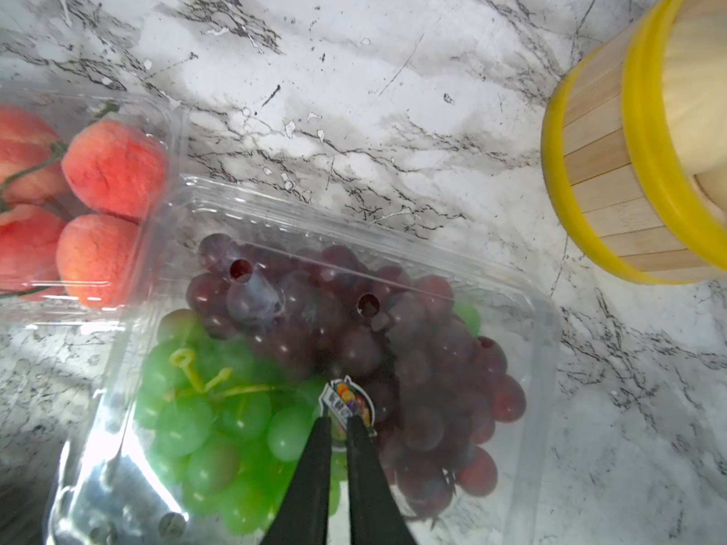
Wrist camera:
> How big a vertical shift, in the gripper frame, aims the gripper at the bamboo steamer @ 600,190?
1.7 inches up
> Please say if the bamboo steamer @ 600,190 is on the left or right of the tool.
right
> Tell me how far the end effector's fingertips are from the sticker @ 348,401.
0.5 inches
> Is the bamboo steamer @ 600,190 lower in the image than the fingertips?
no
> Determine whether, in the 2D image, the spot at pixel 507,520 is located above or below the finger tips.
below
